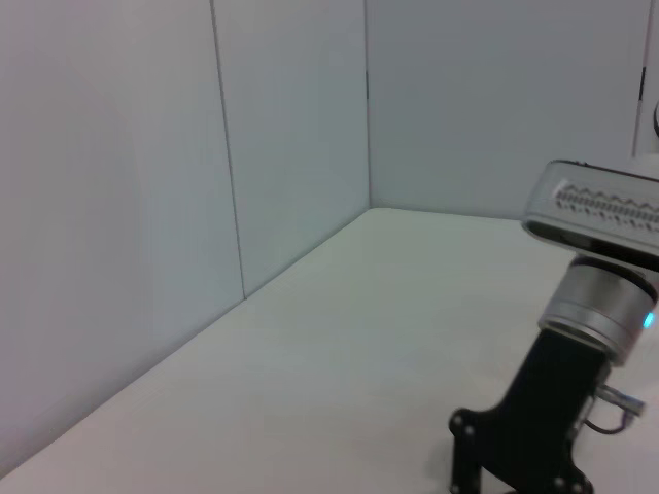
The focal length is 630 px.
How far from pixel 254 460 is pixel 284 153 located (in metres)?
0.431

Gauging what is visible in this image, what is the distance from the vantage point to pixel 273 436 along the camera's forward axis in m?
0.526

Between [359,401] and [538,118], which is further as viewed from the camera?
[538,118]

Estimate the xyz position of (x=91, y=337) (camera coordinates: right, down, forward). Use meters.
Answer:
(-0.210, 0.079, 0.574)

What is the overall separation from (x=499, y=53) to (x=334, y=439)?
639 mm

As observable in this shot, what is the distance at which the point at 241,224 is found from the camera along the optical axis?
0.753 metres

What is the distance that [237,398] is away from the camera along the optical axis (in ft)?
1.907

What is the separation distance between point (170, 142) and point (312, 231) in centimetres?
33.7

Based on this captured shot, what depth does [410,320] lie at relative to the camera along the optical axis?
70.6cm

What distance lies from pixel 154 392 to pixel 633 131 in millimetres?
710

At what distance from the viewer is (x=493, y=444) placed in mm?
395

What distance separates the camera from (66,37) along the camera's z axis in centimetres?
50.1

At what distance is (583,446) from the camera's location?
495mm

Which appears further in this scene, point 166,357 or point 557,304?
point 166,357

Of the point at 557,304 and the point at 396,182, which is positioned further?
the point at 396,182

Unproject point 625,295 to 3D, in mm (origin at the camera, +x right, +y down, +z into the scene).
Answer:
(188, 29, 393)

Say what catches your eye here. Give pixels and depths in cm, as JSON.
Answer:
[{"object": "table", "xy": [340, 351], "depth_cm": 65.1}]

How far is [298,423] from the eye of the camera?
0.541 m
